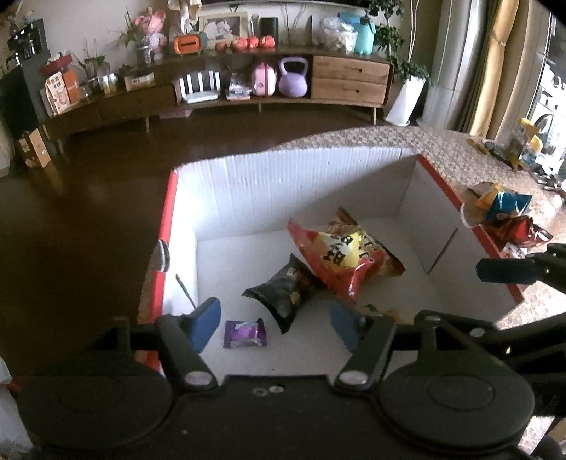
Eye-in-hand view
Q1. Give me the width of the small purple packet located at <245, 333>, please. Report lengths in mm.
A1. 24 millimeters

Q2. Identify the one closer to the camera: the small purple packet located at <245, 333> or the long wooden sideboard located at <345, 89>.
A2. the small purple packet

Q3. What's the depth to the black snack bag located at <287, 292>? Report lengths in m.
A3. 0.244 meters

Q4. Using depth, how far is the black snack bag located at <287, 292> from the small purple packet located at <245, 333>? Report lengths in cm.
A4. 5.5 centimeters

